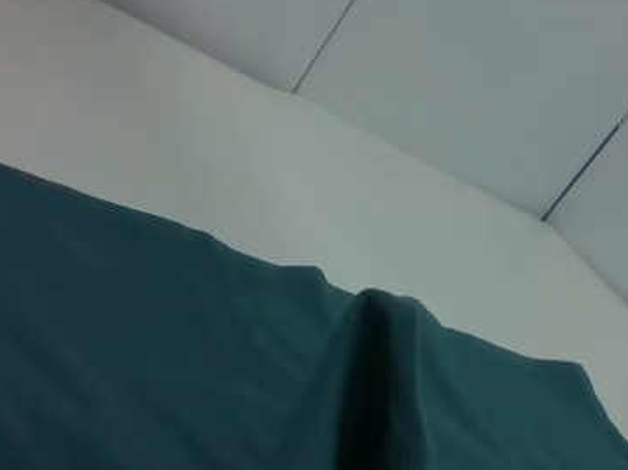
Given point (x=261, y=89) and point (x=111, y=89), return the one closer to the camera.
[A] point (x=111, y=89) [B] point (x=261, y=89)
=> A
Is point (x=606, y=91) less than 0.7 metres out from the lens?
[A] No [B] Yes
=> A
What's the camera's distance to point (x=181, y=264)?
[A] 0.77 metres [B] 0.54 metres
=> B
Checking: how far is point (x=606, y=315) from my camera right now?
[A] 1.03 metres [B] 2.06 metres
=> A
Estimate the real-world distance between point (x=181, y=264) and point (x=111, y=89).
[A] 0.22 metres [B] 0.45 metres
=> A
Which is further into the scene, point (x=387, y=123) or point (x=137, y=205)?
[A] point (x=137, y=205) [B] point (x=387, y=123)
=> B
